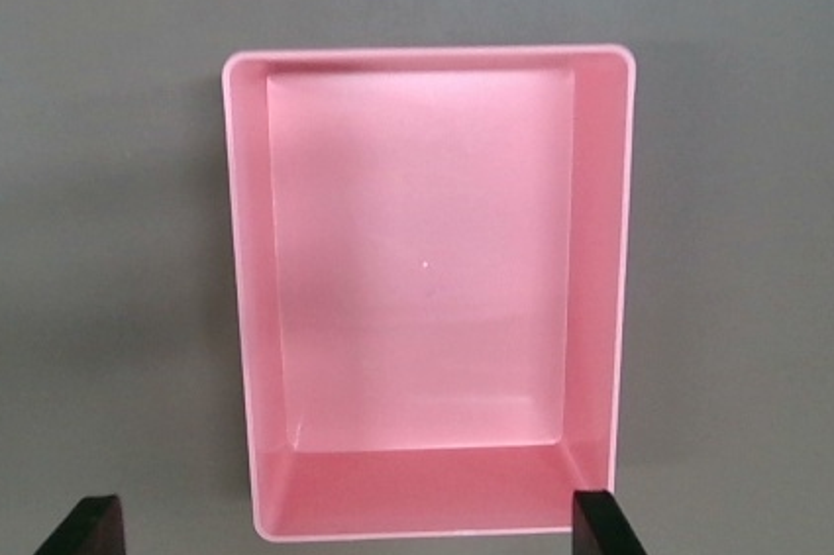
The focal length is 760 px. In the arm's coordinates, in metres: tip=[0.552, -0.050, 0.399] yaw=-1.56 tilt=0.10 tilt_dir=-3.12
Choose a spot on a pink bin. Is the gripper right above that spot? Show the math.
Pink bin: at (426, 285)
Spot straight below the gripper: (378, 193)
Offset right in the image ~ 0.035 m
Offset up in the image ~ -0.069 m
Image right, in the arm's axes = (cos(yaw), sin(yaw)) = (cos(-1.56), sin(-1.56)) = (0.011, -1.000)
Image up, in the arm's axes = (-sin(yaw), cos(yaw)) = (1.000, 0.011)
Move = offset right * image right + offset up * image up = 0.035 * (0.011, -1.000) + (-0.069) * (1.000, 0.011) = (-0.069, -0.036) m
New position = tip + move = (0.552, -0.050) + (-0.069, -0.036) = (0.483, -0.086) m
Length of the move = sqrt((-0.069)**2 + (-0.036)**2) = 0.078 m
Lined up (within 0.02 m)? 0.078 >= 0.02, so no
